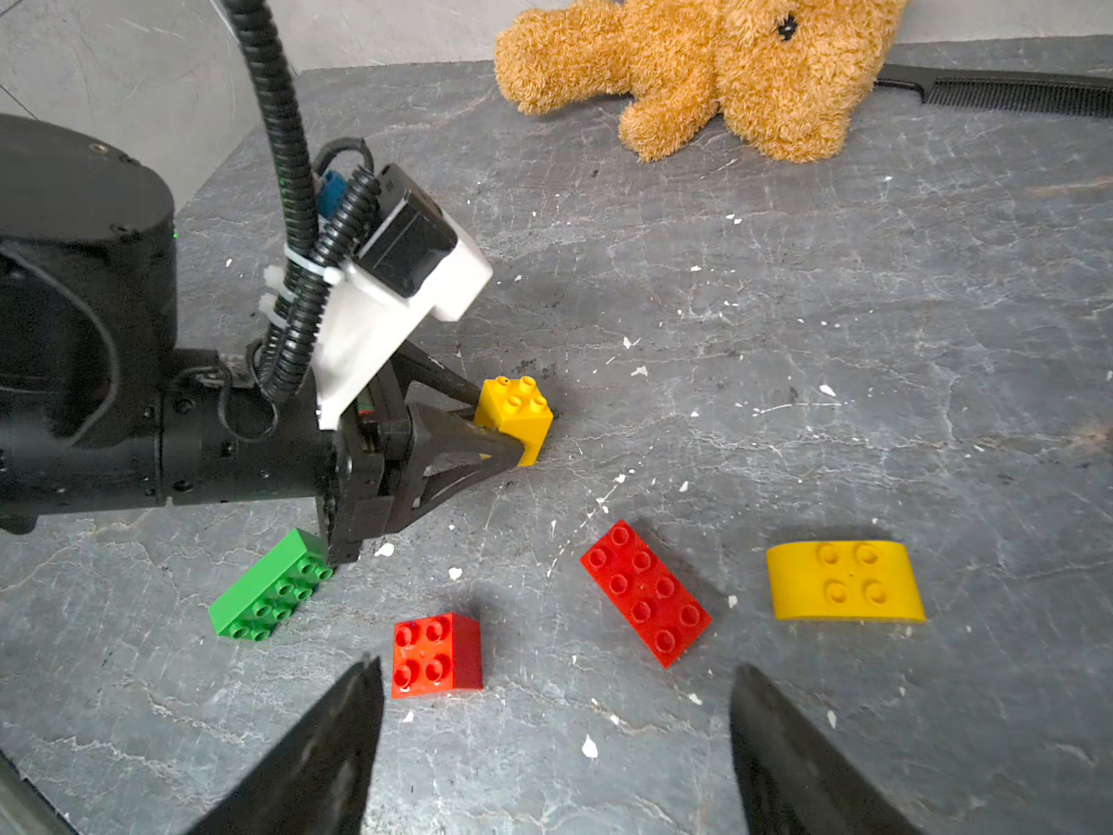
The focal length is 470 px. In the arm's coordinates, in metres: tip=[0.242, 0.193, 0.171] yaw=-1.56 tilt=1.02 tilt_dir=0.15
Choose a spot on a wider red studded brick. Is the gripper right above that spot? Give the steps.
Wider red studded brick: pixel (656, 604)
Going straight down, the gripper lands at: (634, 706)
Gap right in the image: about 0.015 m
Gap up in the image: about 0.040 m
Image right, in the arm's axes = (cos(yaw), sin(yaw)) = (cos(-1.56), sin(-1.56)) = (0.011, -1.000)
Image up, in the arm's axes = (-sin(yaw), cos(yaw)) = (1.000, 0.011)
Move = gap right * image right + gap up * image up = 0.015 * (0.011, -1.000) + 0.040 * (1.000, 0.011) = (0.040, -0.015) m
Goal = tip + move = (0.242, 0.193) + (0.040, -0.015) = (0.282, 0.178) m
Distance to move = sqrt(0.040^2 + (-0.015)^2) = 0.043 m
Lined up (within 0.02 m)? 0.043 >= 0.02, so no
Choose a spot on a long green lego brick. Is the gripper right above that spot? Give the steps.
Long green lego brick: pixel (280, 581)
Going straight down, the gripper lands at: (634, 706)
Gap right in the image: about -0.197 m
Gap up in the image: about 0.057 m
Image right, in the arm's axes = (cos(yaw), sin(yaw)) = (cos(-1.56), sin(-1.56)) = (0.011, -1.000)
Image up, in the arm's axes = (-sin(yaw), cos(yaw)) = (1.000, 0.011)
Move = gap right * image right + gap up * image up = -0.197 * (0.011, -1.000) + 0.057 * (1.000, 0.011) = (0.055, 0.198) m
Goal = tip + move = (0.242, 0.193) + (0.055, 0.198) = (0.297, 0.391) m
Distance to move = sqrt(0.055^2 + 0.198^2) = 0.205 m
Lined up (within 0.02 m)? 0.205 >= 0.02, so no
